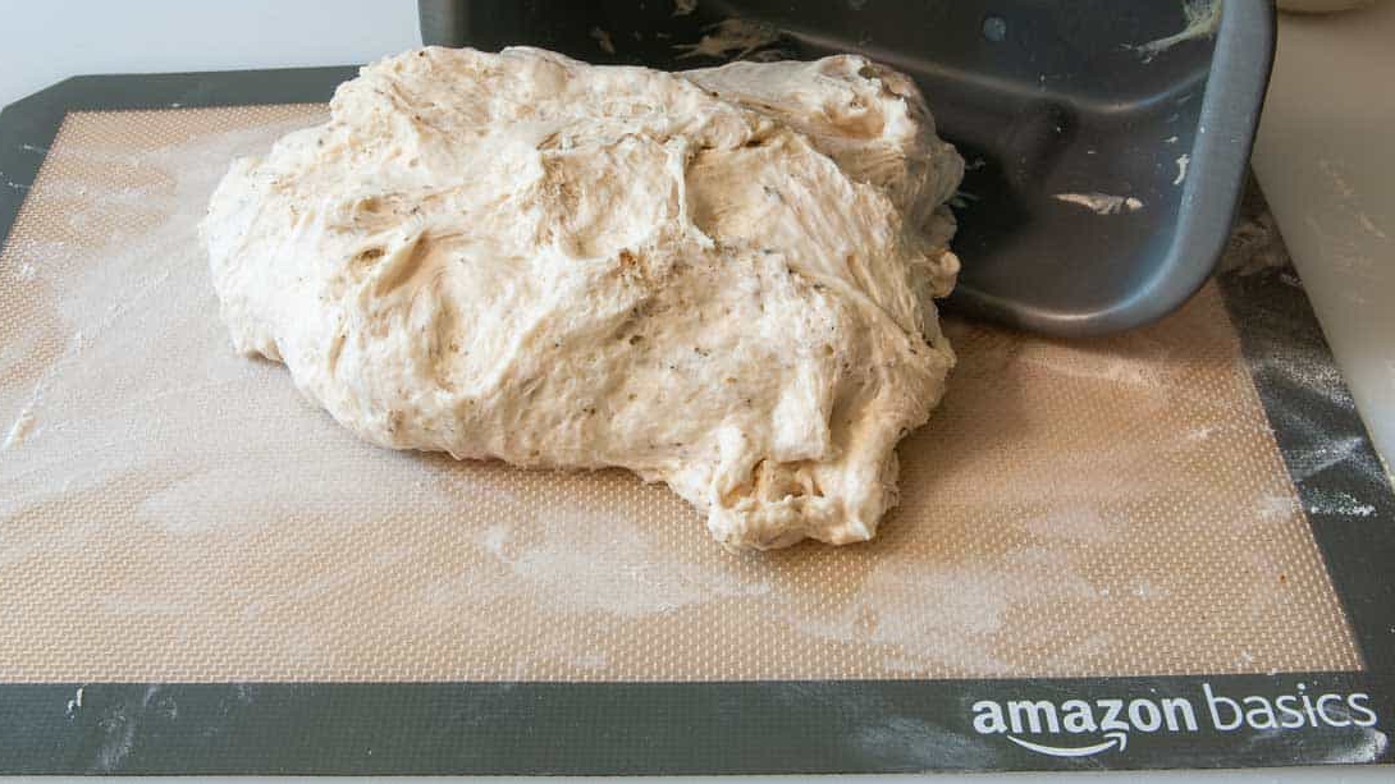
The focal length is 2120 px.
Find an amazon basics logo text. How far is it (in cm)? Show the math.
Position in the image: (1162, 716)
Opposite edges: (974, 725), (1371, 707)
Size in pixels = √((1371 − 974)² + (725 − 707)²) = 397 px
Physical size ≈ 10.1 cm
Depth = focal length × physical size / size in pixels = 2120 × 10.1 / 397 = 53.9 cm
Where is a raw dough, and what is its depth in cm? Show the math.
Position in the image: (613, 275)
Opposite edges: (202, 225), (933, 311)
Size in pixels = √((933 − 202)² + (311 − 225)²) = 736 px
Physical size ≈ 20.3 cm
Depth = focal length × physical size / size in pixels = 2120 × 20.3 / 736 = 58.5 cm
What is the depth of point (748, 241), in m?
0.59
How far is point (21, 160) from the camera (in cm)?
73.4
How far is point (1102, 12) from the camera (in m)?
0.69
